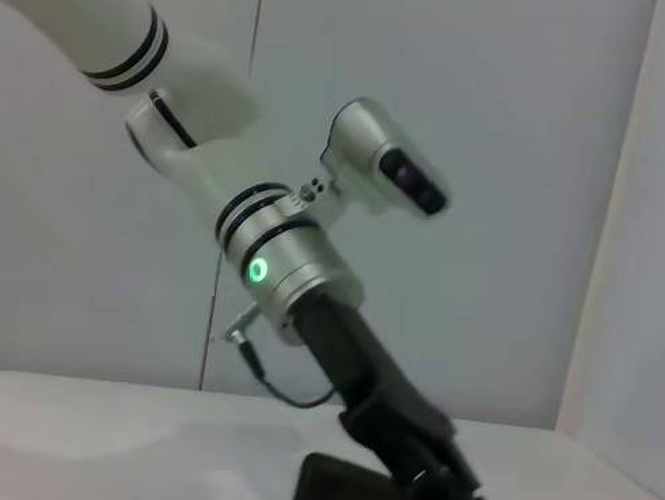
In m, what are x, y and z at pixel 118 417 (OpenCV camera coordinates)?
(-0.170, 0.133, 0.647)

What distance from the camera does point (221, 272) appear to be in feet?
2.454

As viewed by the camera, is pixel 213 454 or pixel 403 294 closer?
pixel 213 454

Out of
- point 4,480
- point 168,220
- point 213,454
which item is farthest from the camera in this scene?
point 168,220

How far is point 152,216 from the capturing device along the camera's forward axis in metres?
0.724

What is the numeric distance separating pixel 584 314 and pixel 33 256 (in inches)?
20.87

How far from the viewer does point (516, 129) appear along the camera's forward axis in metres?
0.789

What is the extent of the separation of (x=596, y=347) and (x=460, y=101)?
0.275 m

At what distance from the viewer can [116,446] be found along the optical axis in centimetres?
59.2

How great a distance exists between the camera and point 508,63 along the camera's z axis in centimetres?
77.6

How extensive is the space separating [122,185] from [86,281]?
9.1cm

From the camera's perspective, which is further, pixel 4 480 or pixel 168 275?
pixel 168 275

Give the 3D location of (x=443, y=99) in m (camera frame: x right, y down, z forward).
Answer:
(0.102, -0.138, 0.769)

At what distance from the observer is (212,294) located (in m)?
0.750

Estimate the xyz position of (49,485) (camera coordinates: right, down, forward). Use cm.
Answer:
(-17.8, 14.8, 51.2)

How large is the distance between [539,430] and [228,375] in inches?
12.72

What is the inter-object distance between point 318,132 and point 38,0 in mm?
387

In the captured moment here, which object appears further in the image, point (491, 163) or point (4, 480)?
point (491, 163)

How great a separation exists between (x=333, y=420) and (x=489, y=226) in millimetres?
240

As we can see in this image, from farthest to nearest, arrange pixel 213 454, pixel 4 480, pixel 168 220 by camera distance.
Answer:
pixel 168 220 > pixel 213 454 > pixel 4 480

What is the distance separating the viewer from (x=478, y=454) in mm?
732

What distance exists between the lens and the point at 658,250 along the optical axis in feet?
2.465

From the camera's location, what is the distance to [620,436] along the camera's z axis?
2.514 feet
